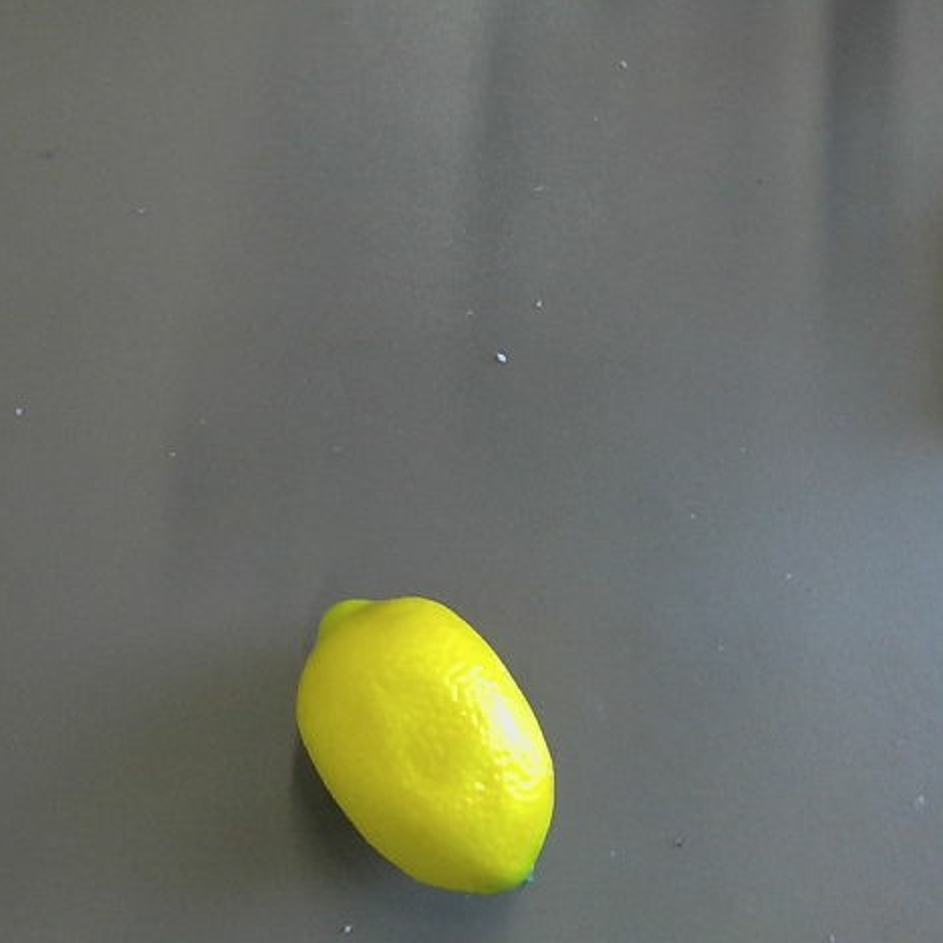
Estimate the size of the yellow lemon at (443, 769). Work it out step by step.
Actual size: about 9.3 cm
Endpoints: (334, 606), (521, 886)
Apparent size = sqrt((521 - 334)^2 + (886 - 606)^2) = 337 px
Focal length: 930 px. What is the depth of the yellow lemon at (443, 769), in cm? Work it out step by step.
Distance = focal length * actual size / apparent size = 930 * 9.3 / 337 = 25.7 cm
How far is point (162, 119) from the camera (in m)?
0.337
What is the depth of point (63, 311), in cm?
32.6
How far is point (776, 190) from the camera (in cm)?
33.2
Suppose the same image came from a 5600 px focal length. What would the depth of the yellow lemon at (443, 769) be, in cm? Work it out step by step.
Distance = focal length * actual size / apparent size = 5600 * 9.3 / 337 = 154.5 cm
